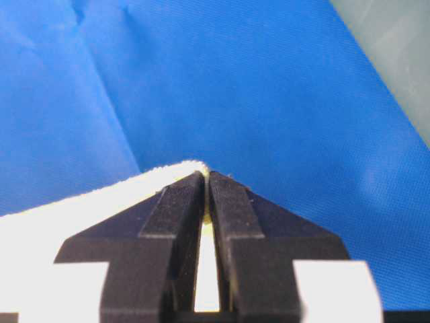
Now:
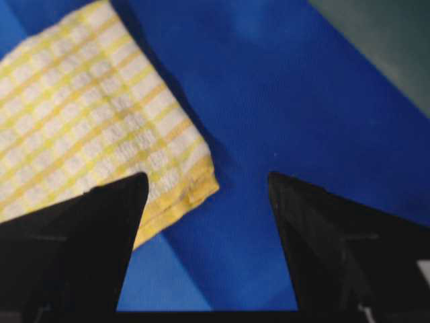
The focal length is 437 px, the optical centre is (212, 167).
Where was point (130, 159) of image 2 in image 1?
out of view
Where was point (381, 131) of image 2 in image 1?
out of view
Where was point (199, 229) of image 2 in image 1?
out of view
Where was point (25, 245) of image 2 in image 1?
on the gripper
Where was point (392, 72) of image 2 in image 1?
out of view
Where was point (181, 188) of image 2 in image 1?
out of view
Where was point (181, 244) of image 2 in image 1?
out of view
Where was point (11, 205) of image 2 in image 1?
out of view
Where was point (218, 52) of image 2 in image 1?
[344, 221]
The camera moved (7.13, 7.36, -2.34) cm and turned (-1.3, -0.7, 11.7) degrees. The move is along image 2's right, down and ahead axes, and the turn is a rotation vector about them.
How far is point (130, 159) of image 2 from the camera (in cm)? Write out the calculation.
In image 1: out of view, so can't triangulate
Depth ≈ 23.2 cm
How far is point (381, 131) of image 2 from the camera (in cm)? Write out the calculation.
In image 1: out of view, so can't triangulate
Depth ≈ 22.5 cm
